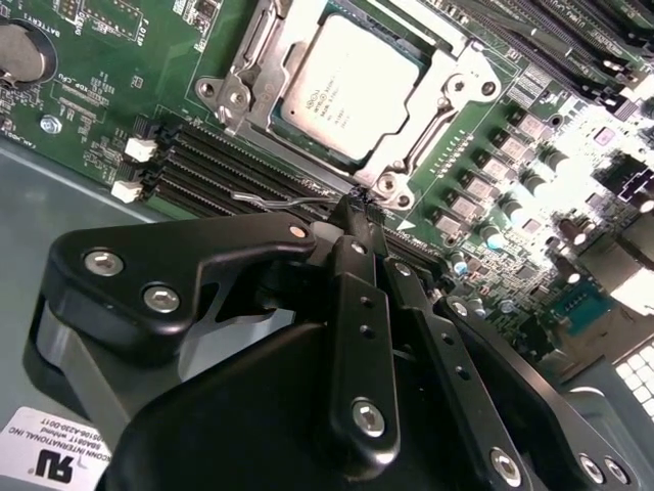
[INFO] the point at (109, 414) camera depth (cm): 6.3
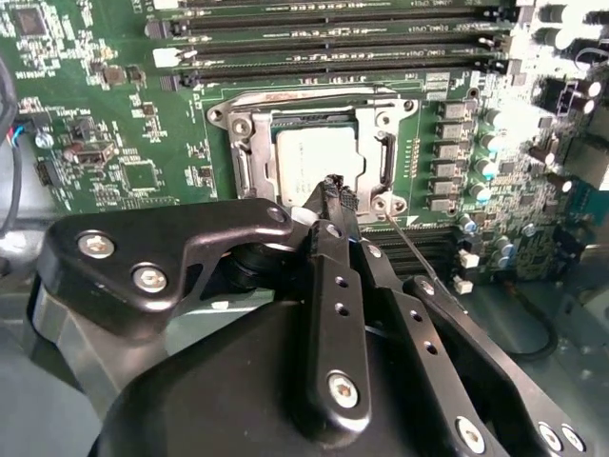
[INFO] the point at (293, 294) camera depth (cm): 10.3
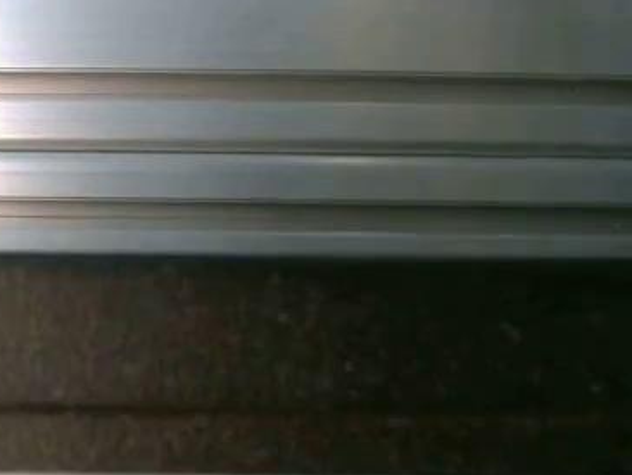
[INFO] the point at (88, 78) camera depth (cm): 21.6
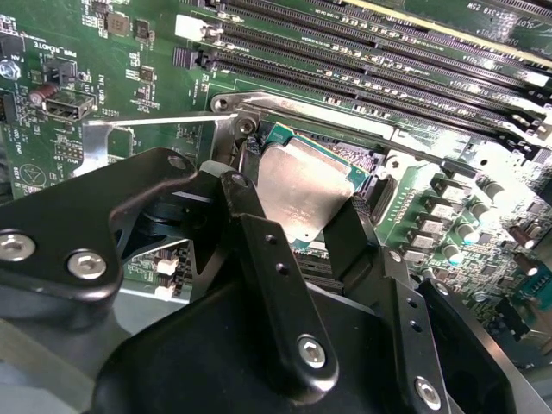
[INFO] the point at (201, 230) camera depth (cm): 11.2
